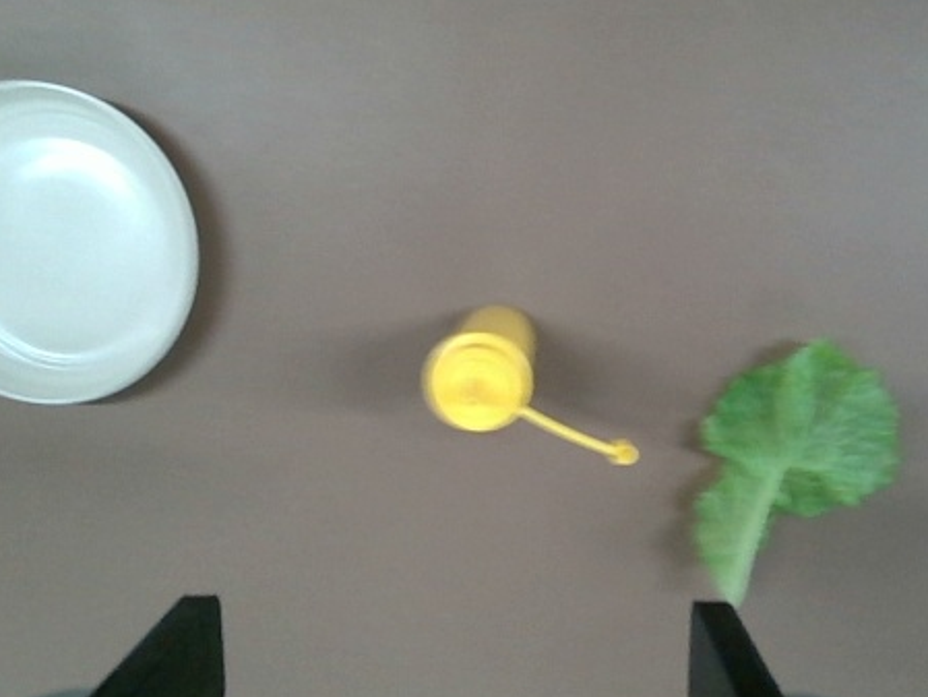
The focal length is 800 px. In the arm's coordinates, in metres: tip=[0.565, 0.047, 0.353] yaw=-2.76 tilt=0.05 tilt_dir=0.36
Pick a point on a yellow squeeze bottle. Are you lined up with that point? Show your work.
Yellow squeeze bottle: at (480, 371)
Going straight down, the gripper lands at: (511, 407)
Gap right in the image ≈ -0.014 m
Gap up in the image ≈ 0.017 m
Image right, in the arm's axes = (cos(yaw), sin(yaw)) = (cos(-2.76), sin(-2.76)) = (-0.928, -0.372)
Image up, in the arm's axes = (-sin(yaw), cos(yaw)) = (0.372, -0.928)
Move = gap right × image right + gap up × image up = -0.014 × (-0.928, -0.372) + 0.017 × (0.372, -0.928) = (0.019, -0.011) m
Goal = tip + move = (0.565, 0.047) + (0.019, -0.011) = (0.584, 0.036) m
Length of the move = √(0.019² + (-0.011)²) = 0.022 m
Lined up (within 0.02 m)? 0.022 ≥ 0.02, so no
